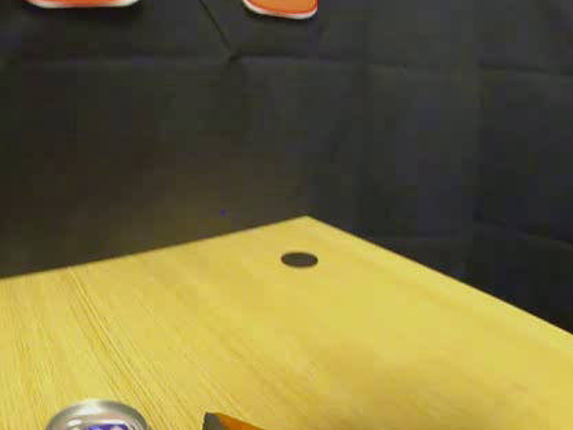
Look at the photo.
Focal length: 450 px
The picture puts the surface at (216, 8) at a depth of 20.7 inches.
The surface at (458, 311) lies at roughly 21.7 inches from the camera.
From the camera's viewpoint, the farther of the surface at (282, 410) and the surface at (95, 98) is the surface at (95, 98).
In camera coordinates, the surface at (403, 267) has a depth of 26.2 inches.
From where the picture was taken, the surface at (107, 61) is about 19.3 inches away.
The surface at (107, 61) and the surface at (437, 407) sit about 22.8 inches from each other.
The scene depth at the surface at (437, 407) is 14.9 inches.
